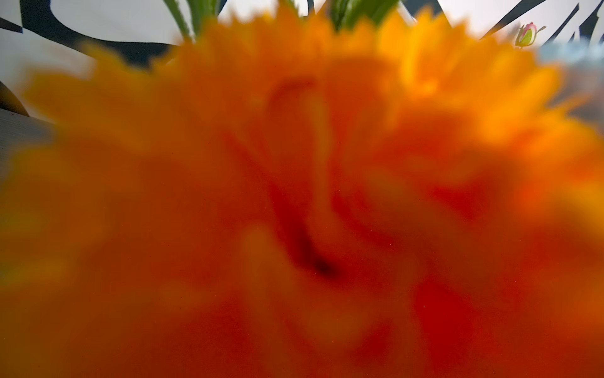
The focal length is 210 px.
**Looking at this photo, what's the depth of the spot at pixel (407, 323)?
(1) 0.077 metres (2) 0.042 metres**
2

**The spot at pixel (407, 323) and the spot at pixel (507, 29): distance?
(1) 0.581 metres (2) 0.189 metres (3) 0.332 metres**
1

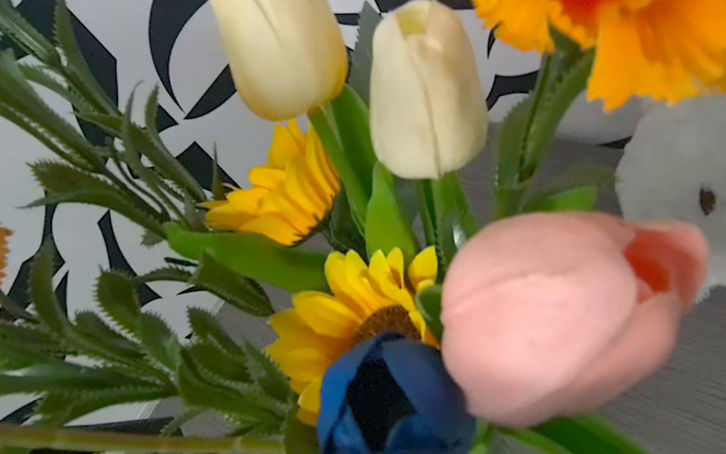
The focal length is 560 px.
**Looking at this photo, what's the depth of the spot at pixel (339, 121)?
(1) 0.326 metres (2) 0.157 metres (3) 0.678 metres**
2

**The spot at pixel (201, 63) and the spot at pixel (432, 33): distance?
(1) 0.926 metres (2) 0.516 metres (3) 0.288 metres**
2

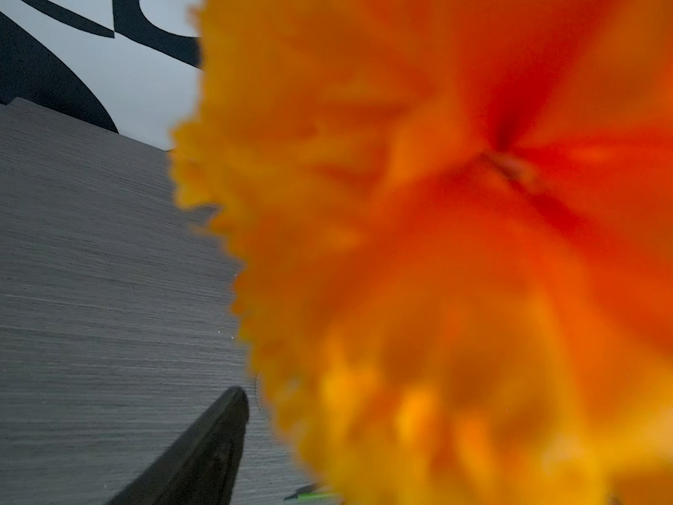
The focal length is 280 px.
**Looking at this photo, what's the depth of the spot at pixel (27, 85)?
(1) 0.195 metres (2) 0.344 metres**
2

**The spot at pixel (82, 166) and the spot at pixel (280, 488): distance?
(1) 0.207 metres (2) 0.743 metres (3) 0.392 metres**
3

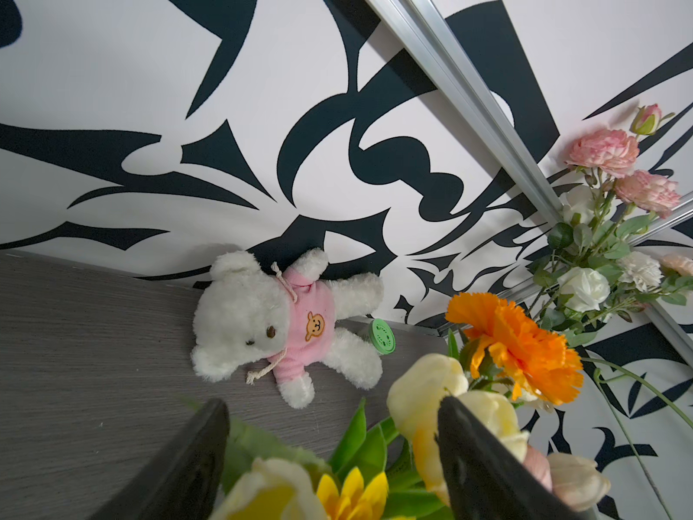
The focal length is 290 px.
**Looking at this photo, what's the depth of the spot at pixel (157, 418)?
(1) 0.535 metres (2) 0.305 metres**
2

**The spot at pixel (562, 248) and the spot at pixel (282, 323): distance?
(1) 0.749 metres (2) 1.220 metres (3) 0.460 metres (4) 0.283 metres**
3

